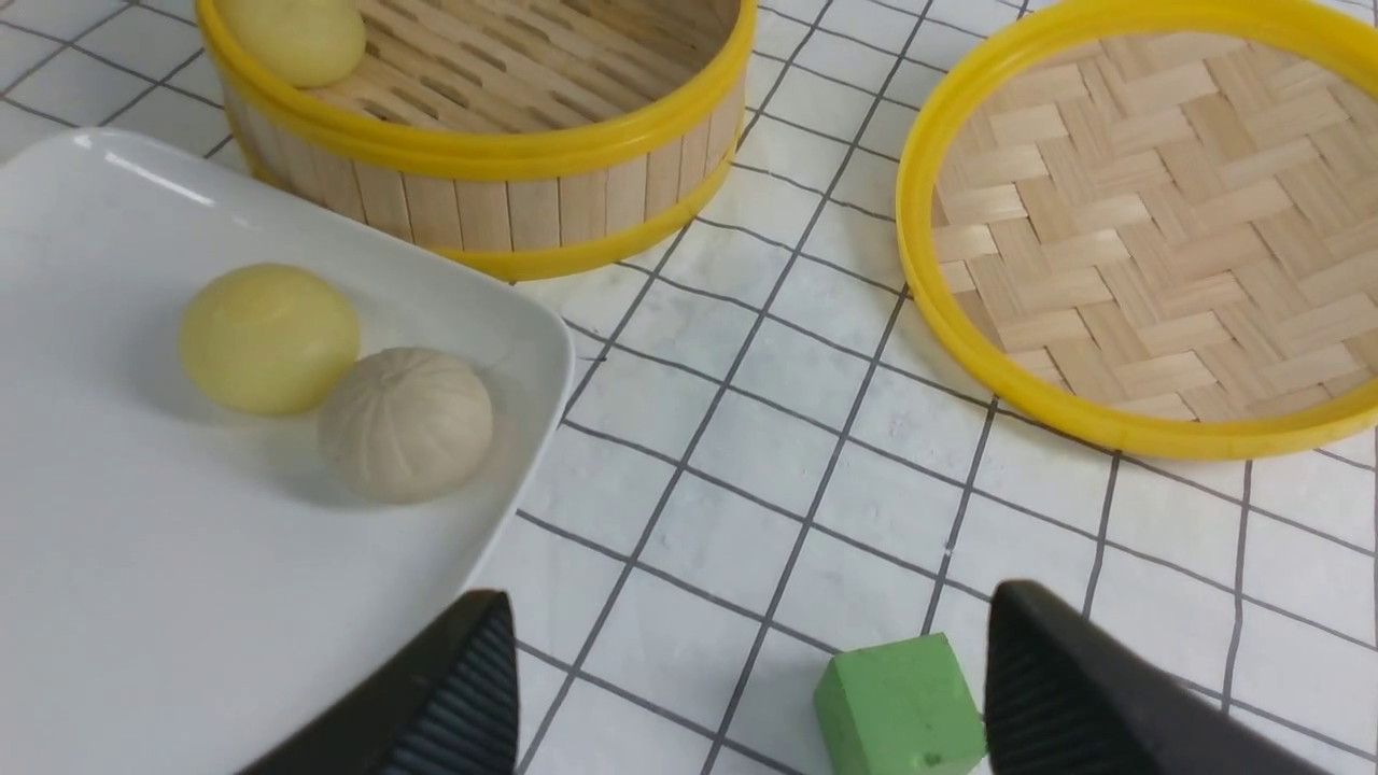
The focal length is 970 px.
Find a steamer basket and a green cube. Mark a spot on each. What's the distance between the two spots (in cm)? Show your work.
Steamer basket: pixel (519, 141), depth ≈ 34.1 cm
Green cube: pixel (891, 695), depth ≈ 26.6 cm
Offset across the image ≈ 20.7 cm
Depth offset = 34.1 - 26.6 = 7.5 cm
Distance = sqrt(offset across the image^2 + depth offset^2) = sqrt(20.7^2 + 7.5^2) = 22.0 cm
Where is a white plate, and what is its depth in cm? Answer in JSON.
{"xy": [218, 590], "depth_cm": 30.0}
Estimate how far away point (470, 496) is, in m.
0.324
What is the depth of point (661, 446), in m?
0.350
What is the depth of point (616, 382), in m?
0.365
